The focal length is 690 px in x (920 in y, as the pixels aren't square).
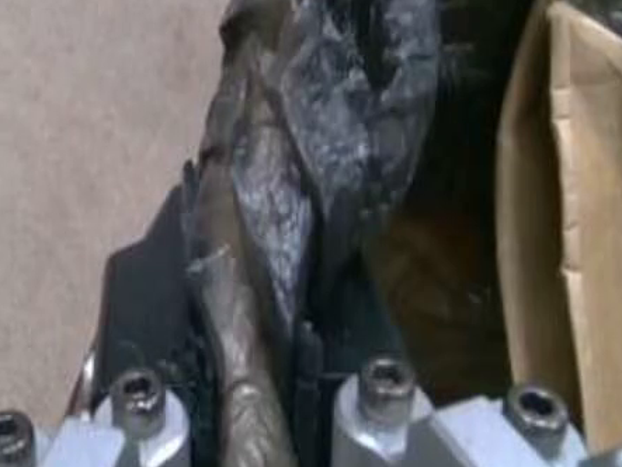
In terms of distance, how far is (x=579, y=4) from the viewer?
181 millimetres

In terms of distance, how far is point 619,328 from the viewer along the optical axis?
0.622 ft

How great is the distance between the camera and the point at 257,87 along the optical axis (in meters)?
0.13

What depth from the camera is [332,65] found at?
0.447 ft

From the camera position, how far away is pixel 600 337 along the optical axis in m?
0.19
